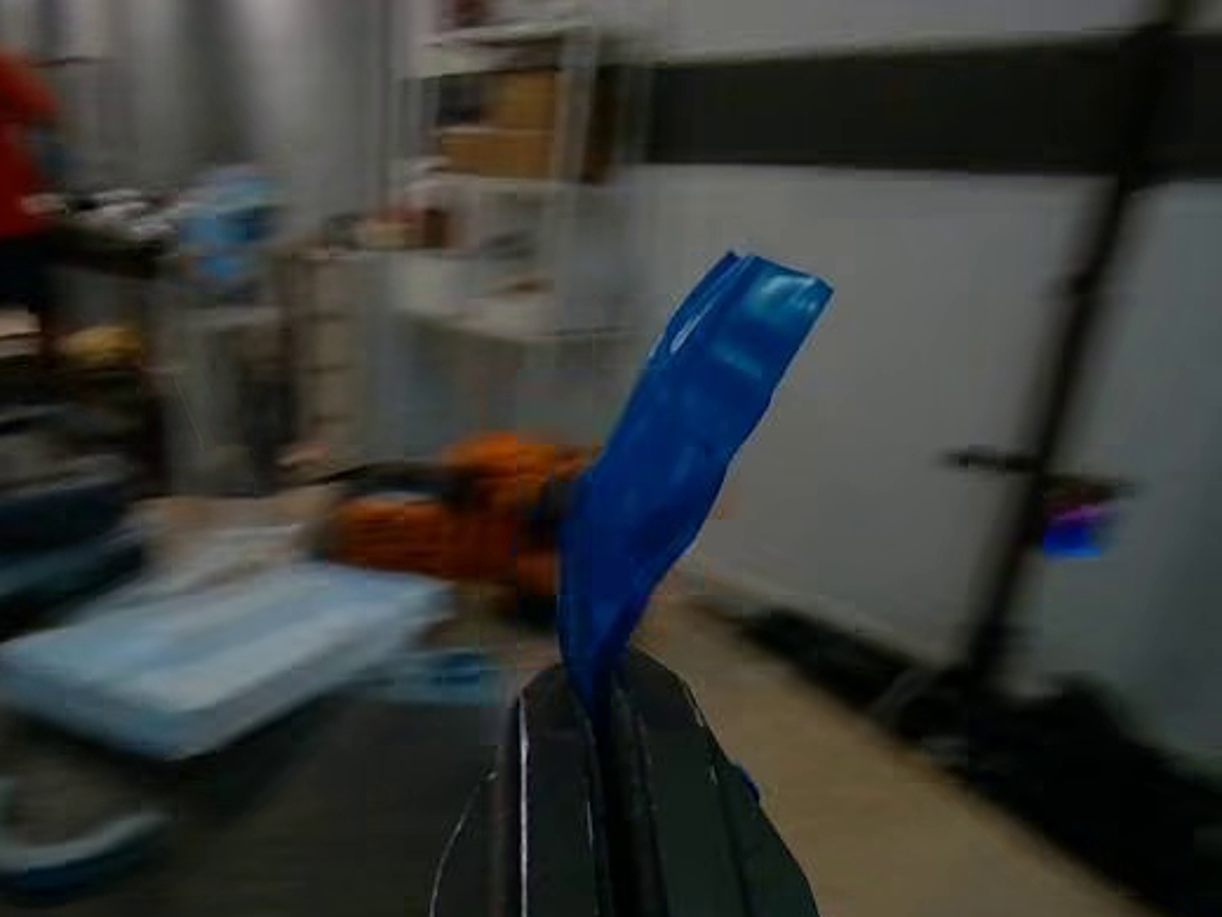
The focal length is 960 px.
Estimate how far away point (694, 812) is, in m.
0.076
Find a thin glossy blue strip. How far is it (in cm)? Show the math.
Pixel: (670, 454)
Edge pixels: (559, 649), (774, 263)
Size in pixels = sqrt((774 - 559)**2 + (649 - 263)**2) = 442 px
Physical size ~ 4.2 cm
Depth = focal length * physical size / size in pixels = 960 * 4.2 / 442 = 9.1 cm
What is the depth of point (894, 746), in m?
0.480
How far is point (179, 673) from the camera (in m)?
0.368
